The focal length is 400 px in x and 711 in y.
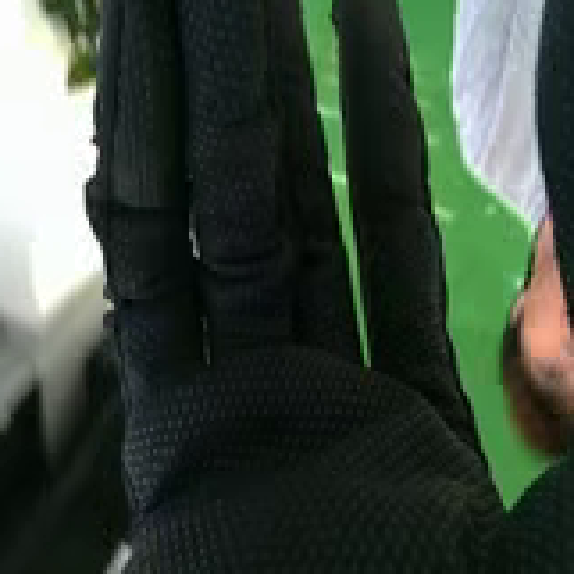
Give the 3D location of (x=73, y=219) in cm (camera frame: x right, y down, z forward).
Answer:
(-114.8, -20.5, 211.6)

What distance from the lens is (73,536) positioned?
2.10 m

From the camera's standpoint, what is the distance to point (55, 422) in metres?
2.55

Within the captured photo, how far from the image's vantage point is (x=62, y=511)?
2163 millimetres

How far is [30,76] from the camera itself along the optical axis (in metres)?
1.82

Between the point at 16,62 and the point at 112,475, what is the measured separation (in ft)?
4.37

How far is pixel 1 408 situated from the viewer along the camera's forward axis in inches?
87.52

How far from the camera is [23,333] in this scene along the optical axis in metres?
2.21

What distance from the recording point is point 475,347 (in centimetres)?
126.7

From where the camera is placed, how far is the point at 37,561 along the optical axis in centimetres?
200.9

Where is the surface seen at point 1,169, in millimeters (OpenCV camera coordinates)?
(-1409, -326, 1924)

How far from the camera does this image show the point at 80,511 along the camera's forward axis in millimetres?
2180

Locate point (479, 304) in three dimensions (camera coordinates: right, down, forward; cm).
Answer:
(58.1, 2.9, 123.4)
